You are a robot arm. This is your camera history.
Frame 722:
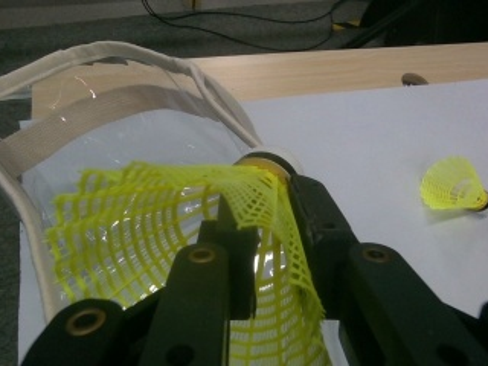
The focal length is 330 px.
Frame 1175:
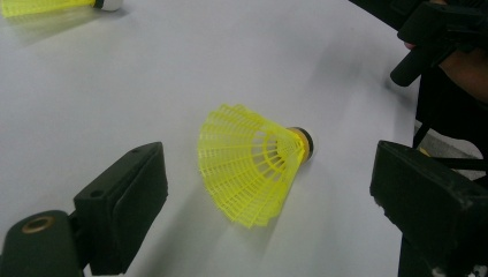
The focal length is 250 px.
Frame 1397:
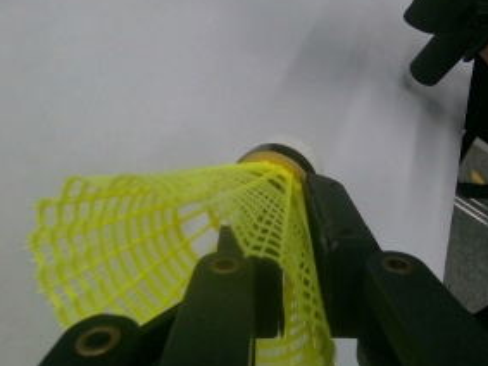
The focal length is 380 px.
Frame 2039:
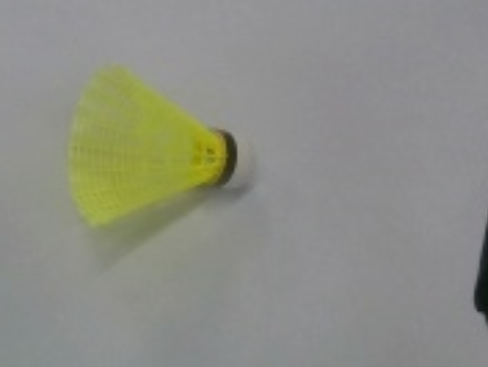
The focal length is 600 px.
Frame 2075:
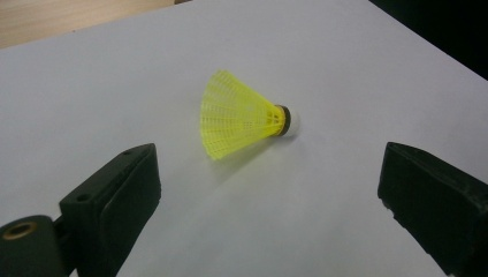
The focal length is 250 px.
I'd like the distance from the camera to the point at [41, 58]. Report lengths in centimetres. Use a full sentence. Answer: The distance from the camera to the point at [41, 58] is 21.5 cm.
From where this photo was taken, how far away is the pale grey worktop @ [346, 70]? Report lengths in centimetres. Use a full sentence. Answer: The pale grey worktop @ [346, 70] has a depth from the camera of 29.7 cm.
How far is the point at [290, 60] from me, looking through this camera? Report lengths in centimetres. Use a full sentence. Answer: The camera is separated from the point at [290, 60] by 28.4 cm.
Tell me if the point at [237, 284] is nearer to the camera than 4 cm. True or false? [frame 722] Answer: False
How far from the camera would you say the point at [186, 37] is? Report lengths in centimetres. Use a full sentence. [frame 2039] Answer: The camera sees the point at [186, 37] at a depth of 33.2 cm.
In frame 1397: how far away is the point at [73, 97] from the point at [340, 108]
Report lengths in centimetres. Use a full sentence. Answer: The estimated distance from the point at [73, 97] to the point at [340, 108] is 15.4 cm.
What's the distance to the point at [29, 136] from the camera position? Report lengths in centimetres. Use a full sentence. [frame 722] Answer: The depth at the point at [29, 136] is 22.1 cm.
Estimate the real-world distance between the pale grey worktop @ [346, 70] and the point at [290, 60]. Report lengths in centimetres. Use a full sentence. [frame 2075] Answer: A string stretched from the pale grey worktop @ [346, 70] to the point at [290, 60] would measure 7.1 cm.
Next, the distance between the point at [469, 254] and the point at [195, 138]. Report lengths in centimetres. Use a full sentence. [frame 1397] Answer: The real-world distance between the point at [469, 254] and the point at [195, 138] is approximately 127.1 cm.
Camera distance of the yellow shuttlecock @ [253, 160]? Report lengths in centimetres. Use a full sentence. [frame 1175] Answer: The yellow shuttlecock @ [253, 160] lies at roughly 16.9 cm from the camera.
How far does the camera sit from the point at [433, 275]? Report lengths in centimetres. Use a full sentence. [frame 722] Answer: The estimated depth of the point at [433, 275] from the camera is 35.4 cm.
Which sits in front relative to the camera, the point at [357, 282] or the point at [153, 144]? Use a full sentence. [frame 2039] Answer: Between the point at [357, 282] and the point at [153, 144], the one that comes first in depth is the point at [153, 144].
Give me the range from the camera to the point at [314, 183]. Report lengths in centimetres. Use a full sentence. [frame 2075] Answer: The distance between the lens and the point at [314, 183] is 20.9 cm.
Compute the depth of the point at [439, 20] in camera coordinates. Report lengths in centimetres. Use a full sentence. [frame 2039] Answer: In camera coordinates, the point at [439, 20] has a depth of 42.1 cm.
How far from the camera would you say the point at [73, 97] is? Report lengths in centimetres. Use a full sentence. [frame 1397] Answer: From the lens, the point at [73, 97] is about 17.6 cm away.
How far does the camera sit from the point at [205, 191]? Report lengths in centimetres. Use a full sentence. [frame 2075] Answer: The distance between the camera and the point at [205, 191] comes out to 18.6 cm.
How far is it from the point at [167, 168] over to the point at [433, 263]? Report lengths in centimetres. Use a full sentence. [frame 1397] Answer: The vector from the point at [167, 168] to the point at [433, 263] has a length of 14.6 cm.
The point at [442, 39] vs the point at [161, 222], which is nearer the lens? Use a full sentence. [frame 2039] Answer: Looking at the point at [442, 39] and the point at [161, 222], what sits nearer the lens is the point at [161, 222].
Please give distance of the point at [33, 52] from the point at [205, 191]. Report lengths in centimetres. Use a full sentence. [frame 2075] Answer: The segment joining the point at [33, 52] and the point at [205, 191] has a length of 19.5 cm.
